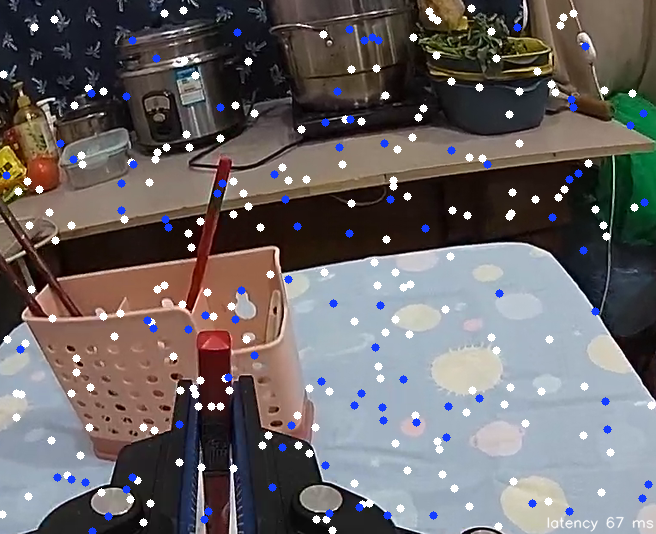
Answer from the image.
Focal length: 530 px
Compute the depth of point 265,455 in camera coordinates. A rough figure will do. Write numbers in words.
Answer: Nine centimetres
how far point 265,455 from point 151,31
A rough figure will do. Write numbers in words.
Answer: One hundred nine centimetres
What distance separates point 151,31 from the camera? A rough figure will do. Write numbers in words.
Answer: Ninety-eight centimetres
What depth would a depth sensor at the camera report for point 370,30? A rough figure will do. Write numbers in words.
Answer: Eighty-nine centimetres
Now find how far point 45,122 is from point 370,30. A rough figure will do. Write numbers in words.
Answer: Seventy-nine centimetres
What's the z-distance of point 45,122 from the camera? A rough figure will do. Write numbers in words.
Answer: One hundred eleven centimetres
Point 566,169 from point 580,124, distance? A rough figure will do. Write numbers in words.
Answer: Nine centimetres
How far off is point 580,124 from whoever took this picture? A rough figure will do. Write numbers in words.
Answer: Ninety centimetres
